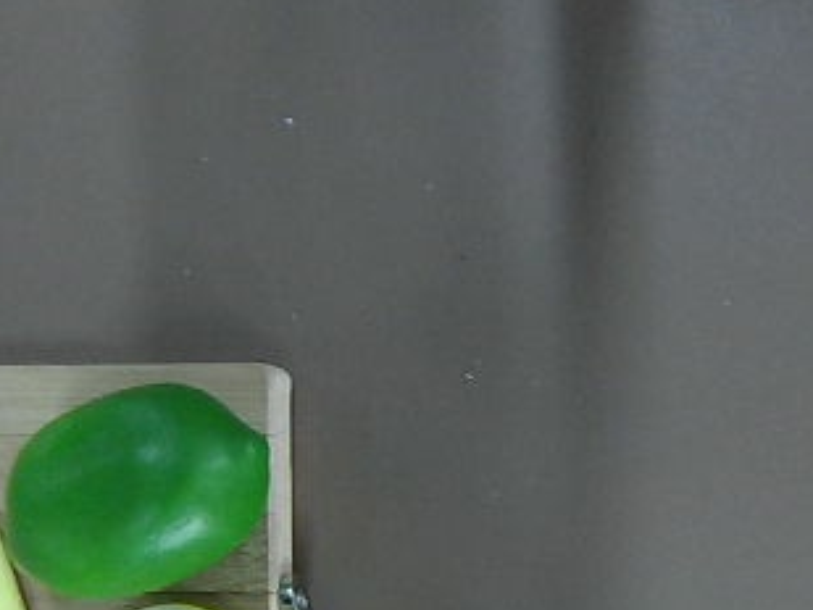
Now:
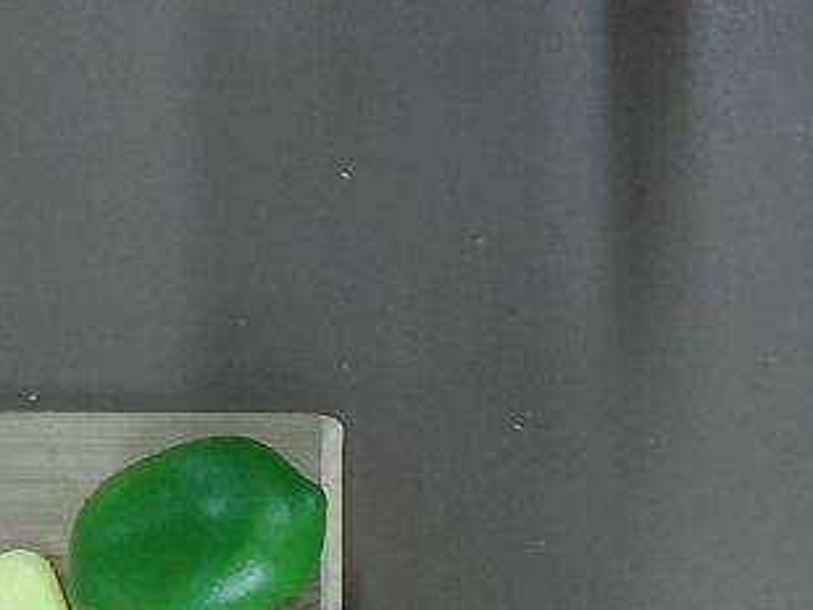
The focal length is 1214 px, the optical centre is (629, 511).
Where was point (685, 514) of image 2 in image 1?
[641, 462]
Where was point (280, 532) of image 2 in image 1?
[219, 480]
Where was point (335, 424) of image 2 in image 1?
[281, 374]
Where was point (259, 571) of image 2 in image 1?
[197, 520]
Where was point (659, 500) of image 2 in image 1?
[614, 449]
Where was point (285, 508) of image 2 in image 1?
[224, 456]
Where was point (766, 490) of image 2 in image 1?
[724, 437]
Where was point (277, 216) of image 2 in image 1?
[221, 163]
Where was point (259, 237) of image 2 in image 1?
[203, 185]
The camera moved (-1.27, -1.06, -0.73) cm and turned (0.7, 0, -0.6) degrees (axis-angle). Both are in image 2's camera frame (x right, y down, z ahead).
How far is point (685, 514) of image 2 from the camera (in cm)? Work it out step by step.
Match in image 1: (641, 462)
Lens distortion: small
Corrected for the turn = (641, 462) rotated by (-0.7, 0, 0.6) degrees = (641, 477)
Parallax in x = 641 - 685 = -44 px
Pixels from centre = 641 - 629 = 12 px
Depth = (focal length × move right - pixels from centre × move ahead) / parallax = (1214 × (-1.27) - 12 × (-0.73)) / (-44) = (-1541.78 - (-8.76)) / (-44) = -1533.02 / (-44) = 34.8 cm
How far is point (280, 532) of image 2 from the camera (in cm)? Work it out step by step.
Match in image 1: (219, 480)
Lens distortion: small
Corrected for the turn = (219, 480) rotated by (-0.7, 0, 0.6) degrees = (219, 491)
Parallax in x = 219 - 280 = -61 px
Pixels from centre = 219 - 629 = -410 px
Depth = (focal length × move right - pixels from centre × move ahead) / parallax = (1214 × (-1.27) - (-410) × (-0.73)) / (-61) = (-1541.78 - 299.3) / (-61) = -1841.08 / (-61) = 30.2 cm
